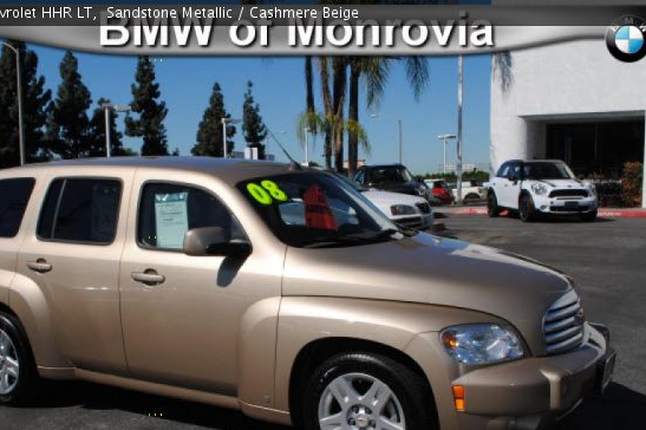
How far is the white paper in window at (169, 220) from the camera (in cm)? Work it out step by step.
Edge pixels: (170, 193), (172, 249)
Physical size ≈ 34.8 cm
Size in pixels = √((172 − 170)² + (249 − 193)²) = 56 px
Focal length ≈ 770 px
Distance from the camera = focal length × physical size / size in pixels = 770 × 34.8 / 56 = 478.5 cm
